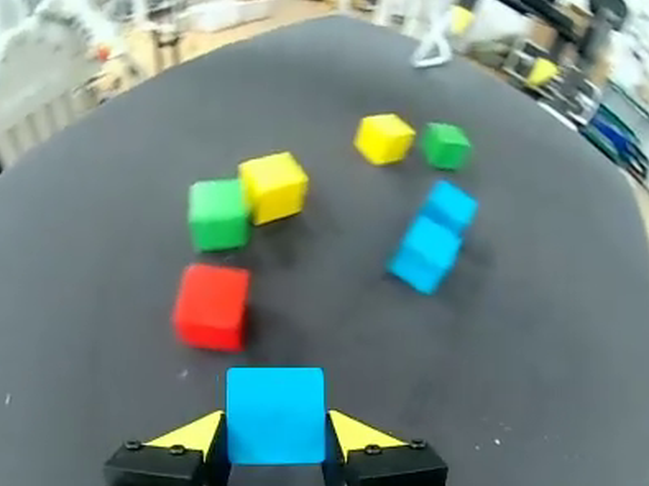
what is distance of pixel (285, 481) to the camera
(in cm)
Answer: 13.0 centimeters.
What's the distance to pixel (109, 252) from the camera position? (in cm)
Answer: 18.8 centimeters.
which one closer to camera, pixel (145, 389) or the blue cube at (276, 414)?
Answer: The blue cube at (276, 414).
